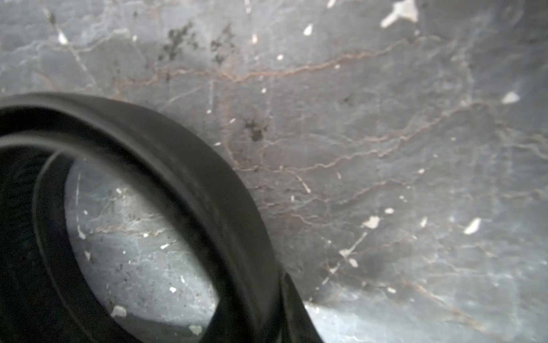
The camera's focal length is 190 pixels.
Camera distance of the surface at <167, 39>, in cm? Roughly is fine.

8 centimeters

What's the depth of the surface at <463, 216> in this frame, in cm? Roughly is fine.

8 centimeters

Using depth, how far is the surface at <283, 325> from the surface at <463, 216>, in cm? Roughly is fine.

8 centimeters

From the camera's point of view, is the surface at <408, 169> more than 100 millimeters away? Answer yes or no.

No

